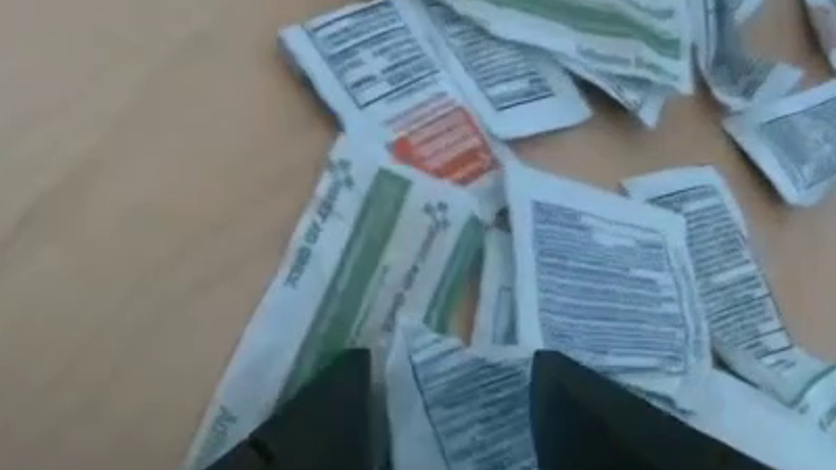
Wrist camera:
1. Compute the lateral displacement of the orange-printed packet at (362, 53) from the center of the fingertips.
For the orange-printed packet at (362, 53): 1.4 cm left.
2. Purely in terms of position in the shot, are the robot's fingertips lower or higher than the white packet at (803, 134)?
The robot's fingertips are lower in the shot.
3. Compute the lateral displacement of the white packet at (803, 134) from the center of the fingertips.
For the white packet at (803, 134): 11.0 cm right.
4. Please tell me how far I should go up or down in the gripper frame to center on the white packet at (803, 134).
You'd move 2.6 cm up.
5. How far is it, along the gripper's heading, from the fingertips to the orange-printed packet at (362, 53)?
Looks like 5.0 cm.
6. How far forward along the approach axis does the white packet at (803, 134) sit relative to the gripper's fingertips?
Approx. 9.9 cm.
